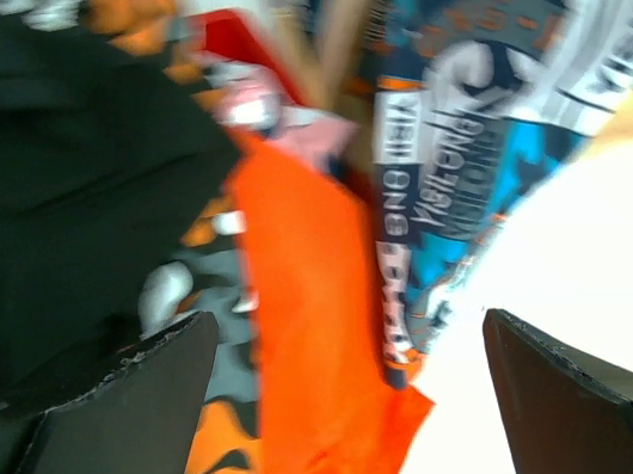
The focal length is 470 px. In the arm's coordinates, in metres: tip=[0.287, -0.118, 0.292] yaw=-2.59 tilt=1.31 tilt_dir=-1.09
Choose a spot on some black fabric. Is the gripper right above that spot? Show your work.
Black fabric: pixel (96, 161)
Spot straight below the gripper: (272, 404)
Offset right in the image ≈ -0.109 m
Offset up in the image ≈ 0.105 m
Image right, in the arm's axes = (cos(yaw), sin(yaw)) = (cos(-2.59), sin(-2.59)) = (-0.852, -0.524)
Image up, in the arm's axes = (-sin(yaw), cos(yaw)) = (0.524, -0.852)
Move = offset right · image right + offset up · image up = -0.109 · (-0.852, -0.524) + 0.105 · (0.524, -0.852) = (0.148, -0.032) m
Goal = tip + move = (0.287, -0.118) + (0.148, -0.032) = (0.435, -0.150) m
Length of the move = √(0.148² + (-0.032)²) = 0.151 m
Lined up (within 0.02 m)? 0.151 ≥ 0.02, so no
